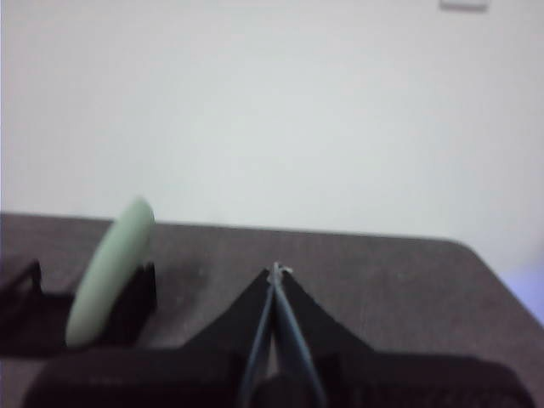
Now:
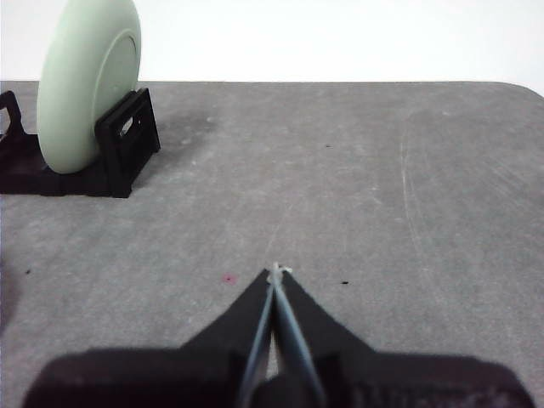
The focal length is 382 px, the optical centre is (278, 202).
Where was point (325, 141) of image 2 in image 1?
hidden
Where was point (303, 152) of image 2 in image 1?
hidden
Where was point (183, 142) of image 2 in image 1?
[177, 300]
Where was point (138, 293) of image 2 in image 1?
out of view
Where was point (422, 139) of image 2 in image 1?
[379, 307]
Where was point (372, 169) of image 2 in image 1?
hidden
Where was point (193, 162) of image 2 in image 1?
[185, 326]
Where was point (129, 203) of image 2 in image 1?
hidden
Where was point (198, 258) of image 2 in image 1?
out of view
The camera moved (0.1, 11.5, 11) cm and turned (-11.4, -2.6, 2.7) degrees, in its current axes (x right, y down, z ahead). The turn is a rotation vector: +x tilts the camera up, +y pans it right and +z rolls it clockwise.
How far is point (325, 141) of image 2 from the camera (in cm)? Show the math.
Same point in image 1: hidden, so can't triangulate
Estimated depth ≈ 49.6 cm
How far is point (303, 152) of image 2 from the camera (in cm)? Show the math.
Same point in image 1: hidden, so can't triangulate
Estimated depth ≈ 47.1 cm
